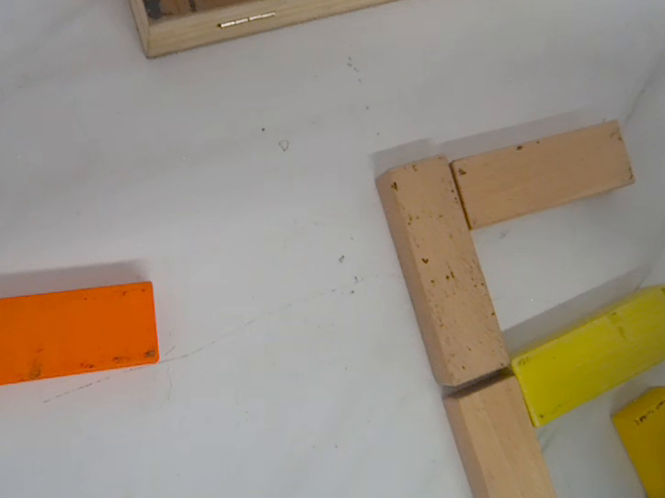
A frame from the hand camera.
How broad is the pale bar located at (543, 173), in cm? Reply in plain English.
I'd say 3.0 centimetres.
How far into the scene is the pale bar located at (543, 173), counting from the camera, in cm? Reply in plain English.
The pale bar located at (543, 173) sits about 27.8 centimetres away.
